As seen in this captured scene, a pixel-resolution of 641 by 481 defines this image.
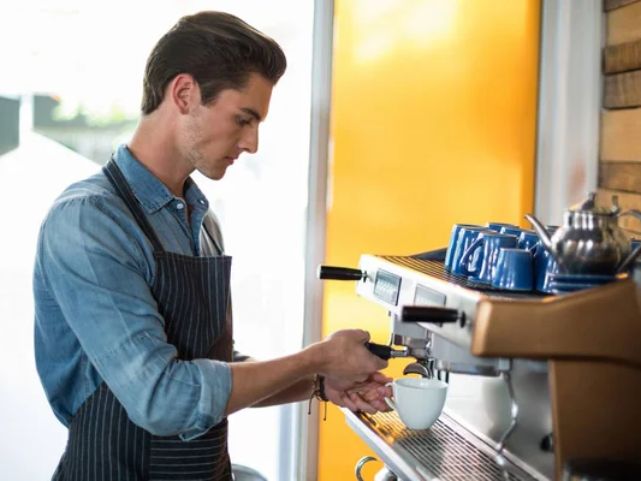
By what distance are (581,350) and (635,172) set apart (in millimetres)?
1668

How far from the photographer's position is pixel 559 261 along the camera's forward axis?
1342mm

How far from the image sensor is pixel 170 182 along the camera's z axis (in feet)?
5.79

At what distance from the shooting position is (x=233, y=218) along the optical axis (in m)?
2.88

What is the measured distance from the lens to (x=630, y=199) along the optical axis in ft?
8.81

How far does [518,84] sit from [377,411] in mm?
1648

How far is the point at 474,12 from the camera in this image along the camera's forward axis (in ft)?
9.92

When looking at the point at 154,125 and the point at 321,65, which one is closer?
the point at 154,125

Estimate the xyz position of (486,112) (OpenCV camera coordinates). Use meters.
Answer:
(0.57, -0.44, 3.06)

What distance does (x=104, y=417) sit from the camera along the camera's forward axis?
1593 mm

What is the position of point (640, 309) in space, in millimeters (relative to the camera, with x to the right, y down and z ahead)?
(401, 87, 1123)

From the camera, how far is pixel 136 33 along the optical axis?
9.08 ft

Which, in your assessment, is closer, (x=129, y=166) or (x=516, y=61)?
(x=129, y=166)

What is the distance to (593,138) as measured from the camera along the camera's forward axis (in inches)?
116

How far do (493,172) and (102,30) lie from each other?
1359 millimetres

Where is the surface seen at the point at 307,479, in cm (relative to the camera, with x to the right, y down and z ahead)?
(-4, 78, 293)

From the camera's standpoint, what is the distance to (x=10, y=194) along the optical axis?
2.71 m

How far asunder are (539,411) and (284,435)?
165 centimetres

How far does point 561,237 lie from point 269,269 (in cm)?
164

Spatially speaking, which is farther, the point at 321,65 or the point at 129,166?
the point at 321,65

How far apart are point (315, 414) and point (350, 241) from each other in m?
0.57
